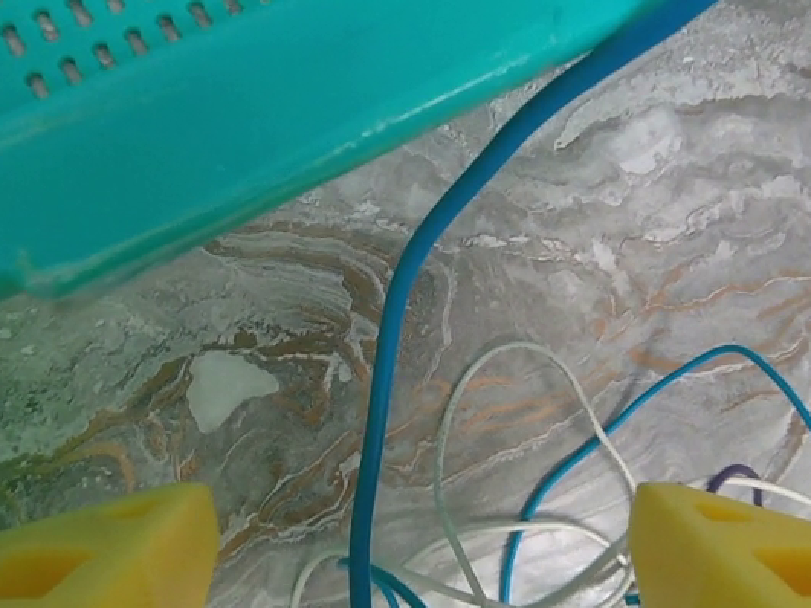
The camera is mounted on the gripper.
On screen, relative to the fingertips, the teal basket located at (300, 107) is higher.
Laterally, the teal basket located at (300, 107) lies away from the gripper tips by 11mm to the left.
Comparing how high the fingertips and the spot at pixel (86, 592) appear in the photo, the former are higher.
